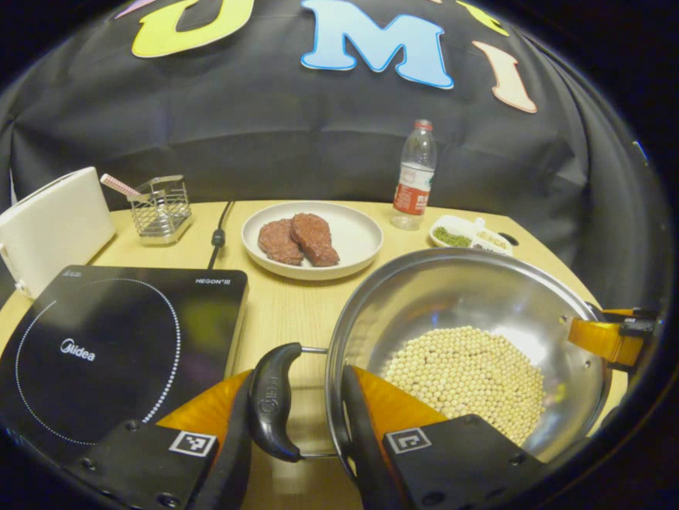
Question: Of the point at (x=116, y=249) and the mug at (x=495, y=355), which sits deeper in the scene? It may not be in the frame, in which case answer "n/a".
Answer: n/a

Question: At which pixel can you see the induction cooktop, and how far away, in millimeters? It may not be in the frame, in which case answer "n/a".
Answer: (x=118, y=346), 121 millimetres

